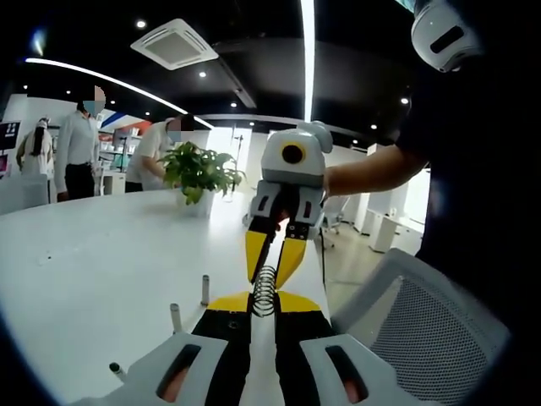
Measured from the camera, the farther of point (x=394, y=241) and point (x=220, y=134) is point (x=220, y=134).
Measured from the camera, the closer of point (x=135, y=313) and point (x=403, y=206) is point (x=135, y=313).
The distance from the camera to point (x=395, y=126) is 3.22 m.
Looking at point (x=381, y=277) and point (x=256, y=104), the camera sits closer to point (x=381, y=277).
